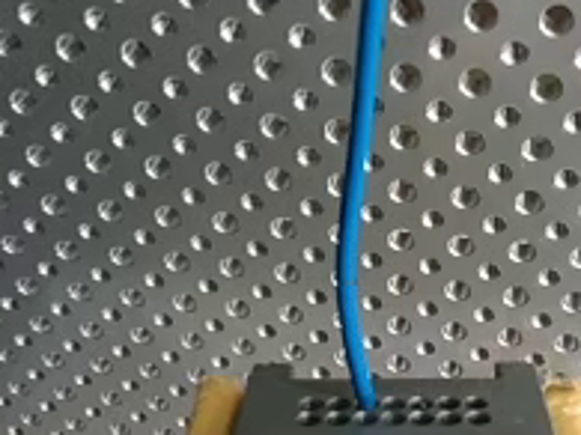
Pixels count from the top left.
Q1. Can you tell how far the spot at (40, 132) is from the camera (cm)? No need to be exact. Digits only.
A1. 30

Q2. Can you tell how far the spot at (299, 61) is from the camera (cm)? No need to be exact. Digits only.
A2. 26

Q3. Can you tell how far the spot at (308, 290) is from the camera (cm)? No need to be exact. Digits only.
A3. 32

